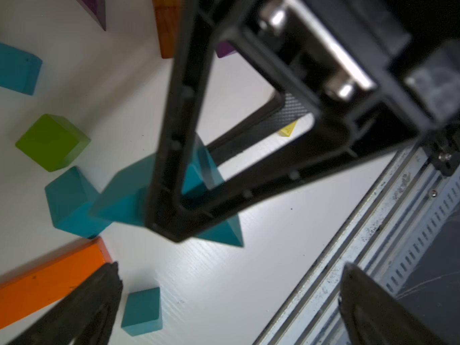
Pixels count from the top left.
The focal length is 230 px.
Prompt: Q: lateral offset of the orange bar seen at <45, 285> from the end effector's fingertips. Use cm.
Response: 15.1 left

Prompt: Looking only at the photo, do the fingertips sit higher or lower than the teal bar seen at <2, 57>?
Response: lower

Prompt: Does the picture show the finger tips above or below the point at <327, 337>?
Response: above

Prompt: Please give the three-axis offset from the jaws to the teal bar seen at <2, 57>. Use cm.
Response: 16.9 left; 6.8 up; 11.5 forward

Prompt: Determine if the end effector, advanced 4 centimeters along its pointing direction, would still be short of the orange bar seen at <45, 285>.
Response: yep

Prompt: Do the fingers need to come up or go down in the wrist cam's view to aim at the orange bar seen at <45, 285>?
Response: down

